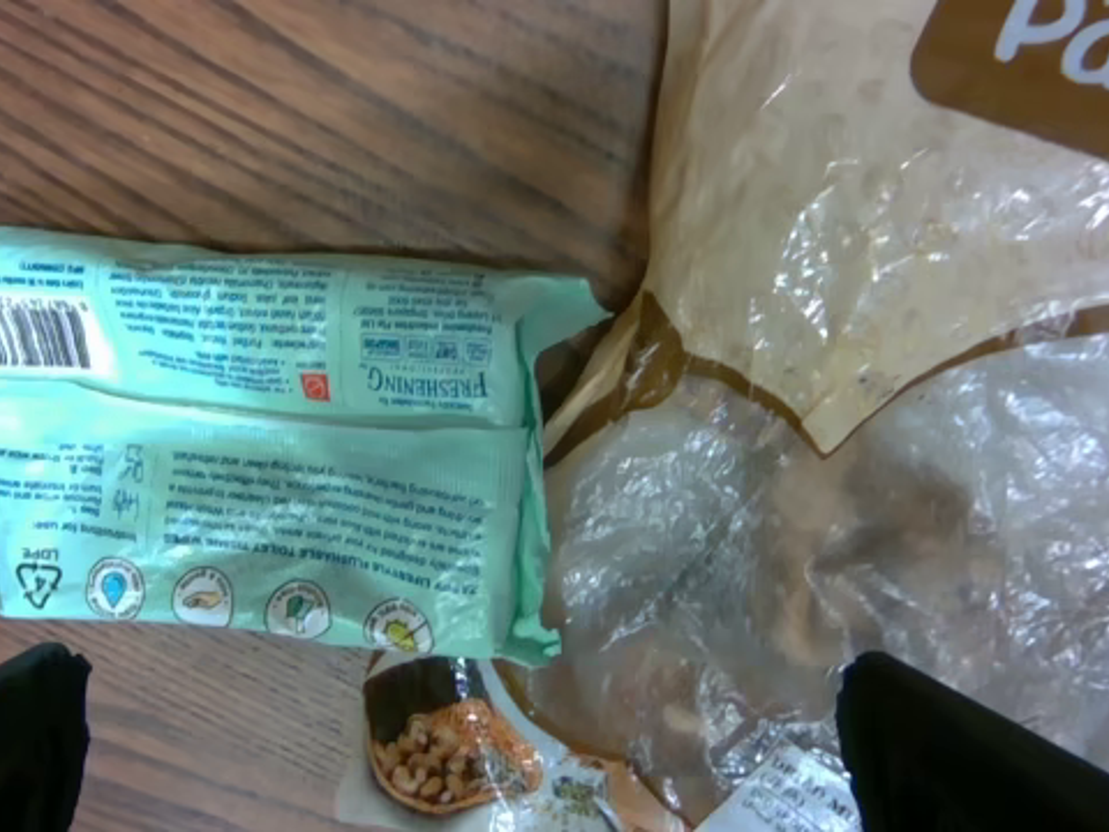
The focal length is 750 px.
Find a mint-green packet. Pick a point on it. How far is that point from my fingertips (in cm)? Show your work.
Where the fingertips would meet: pixel (479, 687), depth ≈ 9.5 cm
Mint-green packet: pixel (259, 414), depth ≈ 13.3 cm
Ahead = object depth − fingertip depth = 13.3 − 9.5 = 3.8 cm
Right of the fingertips ≈ -3.9 cm
Down from the fingertips ≈ -3.4 cm
Straight-line distance = √(ahead² + right² + down²) = √(3.8² + (-3.9)² + (-3.4)²) = 6.4 cm
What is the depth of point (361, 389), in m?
0.127
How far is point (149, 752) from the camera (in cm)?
18.9
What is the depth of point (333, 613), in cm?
13.5
